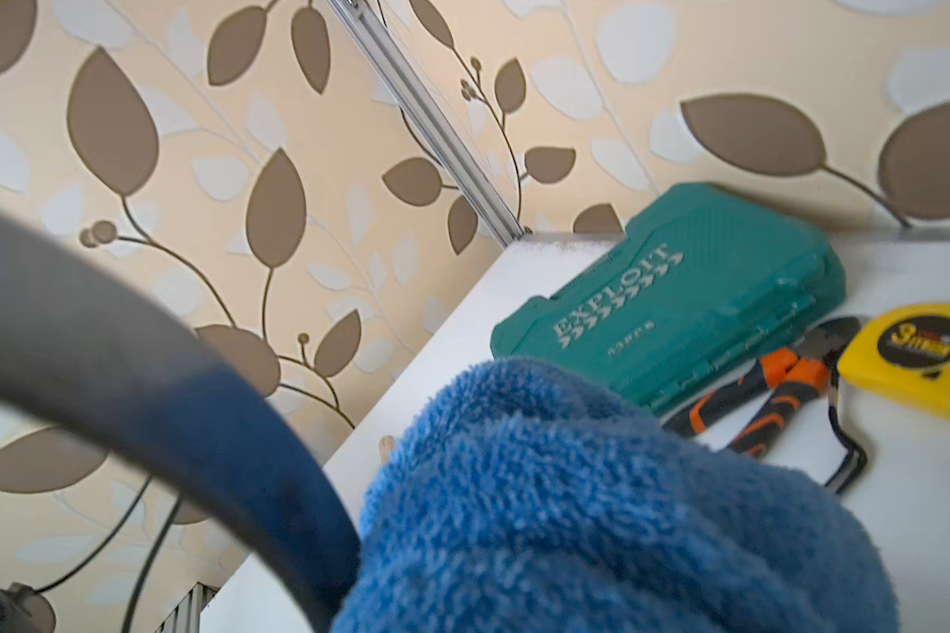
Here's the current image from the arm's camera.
### Someone directly in front of the camera, looking back at it, wants to face the yellow tape measure. Should they turn left or right?
left

### Sliding the yellow tape measure straight sideways out of the frame, which way is the shorter trip, left or right?
right

### With x growing to the right, is centre_x minus the teal plastic case located at (719, 276)'s x greater than zero?
no

